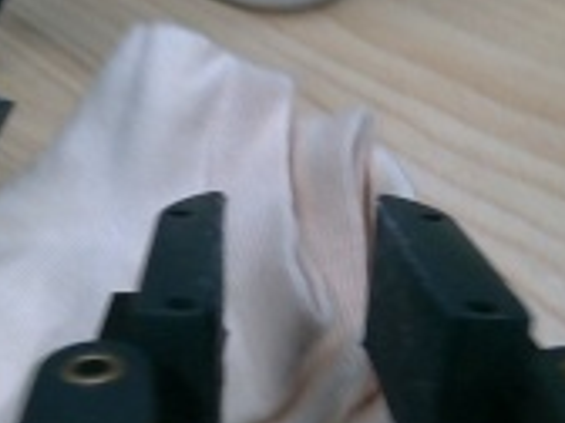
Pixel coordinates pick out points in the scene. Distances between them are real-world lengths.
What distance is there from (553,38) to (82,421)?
18.0 cm

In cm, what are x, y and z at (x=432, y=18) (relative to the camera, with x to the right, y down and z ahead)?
(4.1, -5.4, 20.8)

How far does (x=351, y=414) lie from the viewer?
0.11m

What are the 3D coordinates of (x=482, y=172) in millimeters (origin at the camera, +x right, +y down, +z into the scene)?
(47, -9, 175)

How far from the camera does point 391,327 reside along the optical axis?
3.47 inches

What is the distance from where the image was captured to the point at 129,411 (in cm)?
6.1

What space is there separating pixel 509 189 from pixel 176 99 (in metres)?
0.08

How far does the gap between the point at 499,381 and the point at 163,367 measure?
0.03 m

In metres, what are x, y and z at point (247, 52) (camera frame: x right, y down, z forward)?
(-0.010, -0.044, 0.201)

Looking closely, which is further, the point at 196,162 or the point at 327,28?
the point at 327,28

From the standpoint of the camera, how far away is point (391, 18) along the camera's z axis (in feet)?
0.69

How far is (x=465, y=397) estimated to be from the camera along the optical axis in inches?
2.97

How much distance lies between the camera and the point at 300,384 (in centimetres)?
10.4

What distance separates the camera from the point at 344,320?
4.24 inches

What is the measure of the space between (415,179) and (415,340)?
3.81 inches

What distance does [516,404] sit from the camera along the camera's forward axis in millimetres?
74

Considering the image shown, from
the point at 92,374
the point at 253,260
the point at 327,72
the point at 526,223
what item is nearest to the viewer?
the point at 92,374

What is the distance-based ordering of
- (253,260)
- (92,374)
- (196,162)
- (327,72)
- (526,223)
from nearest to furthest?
(92,374) → (253,260) → (196,162) → (526,223) → (327,72)

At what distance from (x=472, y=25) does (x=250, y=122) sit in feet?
0.33

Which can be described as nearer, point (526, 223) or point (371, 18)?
point (526, 223)

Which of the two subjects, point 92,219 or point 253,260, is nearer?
point 253,260

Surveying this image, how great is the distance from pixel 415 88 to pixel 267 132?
0.239 ft

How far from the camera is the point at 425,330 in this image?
0.08 metres
